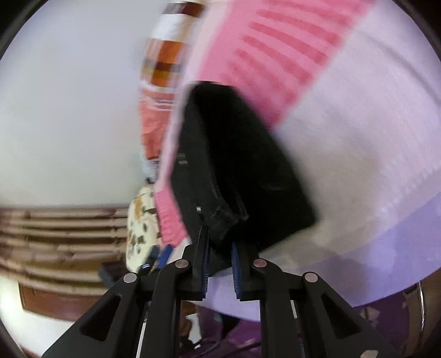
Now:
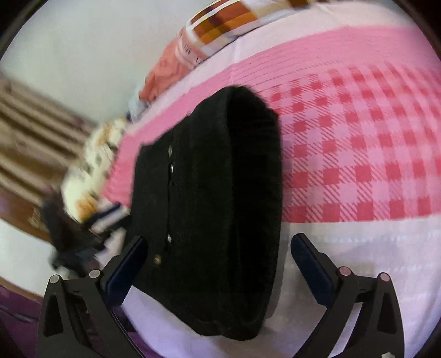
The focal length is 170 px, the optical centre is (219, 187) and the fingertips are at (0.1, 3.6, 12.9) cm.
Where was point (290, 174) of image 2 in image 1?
[261, 106]
